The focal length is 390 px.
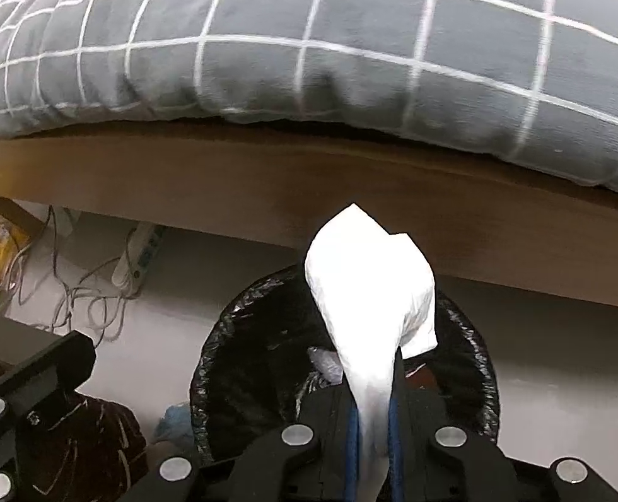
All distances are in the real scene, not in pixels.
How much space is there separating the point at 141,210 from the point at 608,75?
1.354 feet

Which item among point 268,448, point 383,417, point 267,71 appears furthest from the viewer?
point 267,71

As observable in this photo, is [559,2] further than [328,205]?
No

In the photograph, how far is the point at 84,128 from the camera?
25.7 cm

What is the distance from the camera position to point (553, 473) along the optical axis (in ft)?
0.175

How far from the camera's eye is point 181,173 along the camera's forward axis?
0.286 m

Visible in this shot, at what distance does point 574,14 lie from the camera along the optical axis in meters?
0.113

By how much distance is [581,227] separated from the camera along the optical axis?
20.2 cm

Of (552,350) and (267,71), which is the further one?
(552,350)

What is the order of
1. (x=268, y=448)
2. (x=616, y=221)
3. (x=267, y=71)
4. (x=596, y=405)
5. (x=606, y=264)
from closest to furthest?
(x=268, y=448) → (x=267, y=71) → (x=616, y=221) → (x=606, y=264) → (x=596, y=405)

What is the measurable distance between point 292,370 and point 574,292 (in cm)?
34.1

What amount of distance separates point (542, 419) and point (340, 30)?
0.606m

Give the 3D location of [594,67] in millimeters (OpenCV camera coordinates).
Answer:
(112, -78, 114)

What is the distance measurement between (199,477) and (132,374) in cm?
66.7

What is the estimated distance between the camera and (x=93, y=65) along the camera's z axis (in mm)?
183

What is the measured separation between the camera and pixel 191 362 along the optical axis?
24.46 inches

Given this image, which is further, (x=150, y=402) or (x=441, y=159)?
(x=150, y=402)

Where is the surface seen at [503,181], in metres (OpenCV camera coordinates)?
(0.105, -0.039, 0.191)

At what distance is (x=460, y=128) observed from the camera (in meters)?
0.148

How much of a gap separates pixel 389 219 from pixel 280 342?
0.213 metres

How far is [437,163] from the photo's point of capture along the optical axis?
19.9 centimetres

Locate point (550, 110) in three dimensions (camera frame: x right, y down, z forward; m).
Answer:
(0.094, -0.058, 0.127)

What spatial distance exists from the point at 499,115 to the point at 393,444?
13.0 cm
